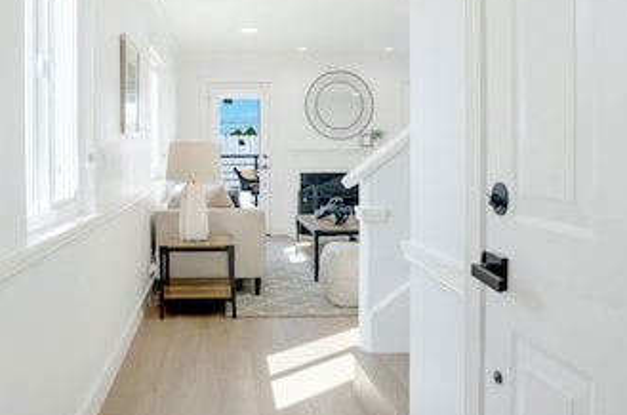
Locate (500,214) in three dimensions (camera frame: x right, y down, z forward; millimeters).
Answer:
(382, 7, 1248)

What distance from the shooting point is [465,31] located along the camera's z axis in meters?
1.33

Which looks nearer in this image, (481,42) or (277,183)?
(481,42)

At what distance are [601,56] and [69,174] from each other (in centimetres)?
207

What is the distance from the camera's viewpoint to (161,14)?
5114mm

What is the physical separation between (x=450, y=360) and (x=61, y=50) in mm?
1911

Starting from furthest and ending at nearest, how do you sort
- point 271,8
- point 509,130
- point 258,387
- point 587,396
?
point 271,8
point 258,387
point 509,130
point 587,396

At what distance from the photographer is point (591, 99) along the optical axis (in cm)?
95

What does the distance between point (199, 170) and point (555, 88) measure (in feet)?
10.8

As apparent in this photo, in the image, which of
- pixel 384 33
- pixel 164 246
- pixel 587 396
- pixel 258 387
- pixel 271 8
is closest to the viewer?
pixel 587 396

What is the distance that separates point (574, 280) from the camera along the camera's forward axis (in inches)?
40.2

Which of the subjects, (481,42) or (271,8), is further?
(271,8)

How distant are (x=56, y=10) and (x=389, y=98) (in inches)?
251

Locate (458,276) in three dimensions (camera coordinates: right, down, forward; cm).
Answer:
(34, 16, 144)

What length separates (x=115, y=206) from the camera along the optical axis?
9.93 ft

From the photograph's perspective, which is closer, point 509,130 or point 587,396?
point 587,396

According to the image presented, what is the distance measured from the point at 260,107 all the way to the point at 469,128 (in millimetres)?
6713

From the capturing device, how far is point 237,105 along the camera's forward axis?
7.80m

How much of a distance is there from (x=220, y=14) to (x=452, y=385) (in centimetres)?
468

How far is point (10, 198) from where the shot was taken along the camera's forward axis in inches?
59.2

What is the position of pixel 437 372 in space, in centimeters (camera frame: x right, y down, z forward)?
(32, 43, 162)

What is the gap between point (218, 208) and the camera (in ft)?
16.1

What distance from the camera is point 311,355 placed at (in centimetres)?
343
